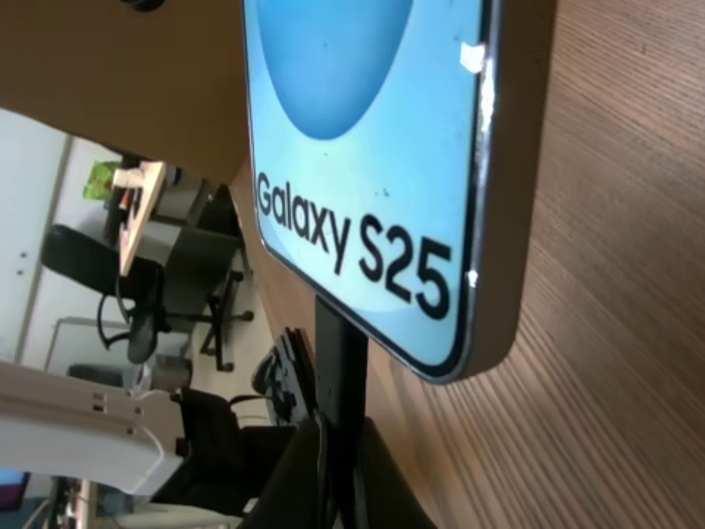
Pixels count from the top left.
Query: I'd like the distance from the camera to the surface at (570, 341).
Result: It's about 29.0 centimeters away.
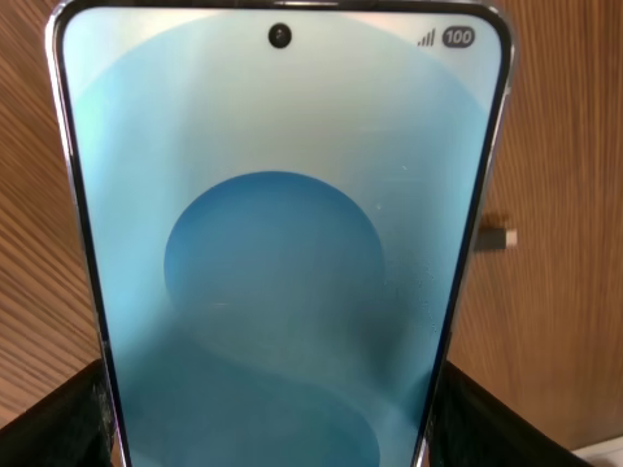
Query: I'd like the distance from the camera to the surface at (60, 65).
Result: It's about 6.1 centimeters away.
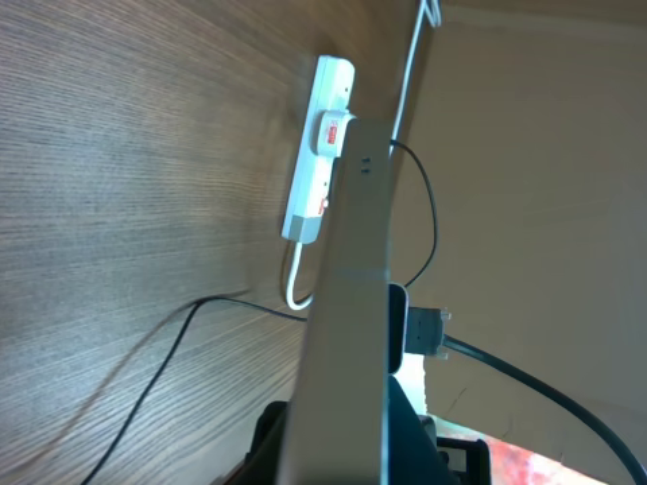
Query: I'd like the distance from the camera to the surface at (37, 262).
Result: It's about 25.0 centimeters away.
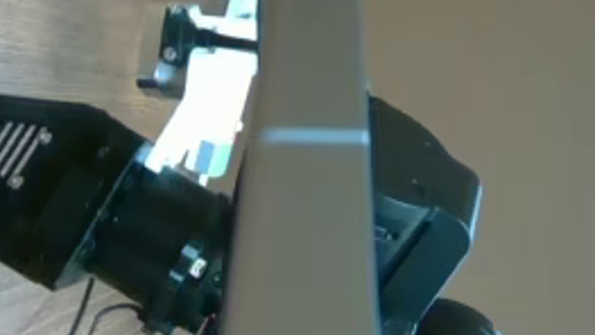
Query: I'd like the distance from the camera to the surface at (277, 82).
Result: It's about 9.0 centimeters away.
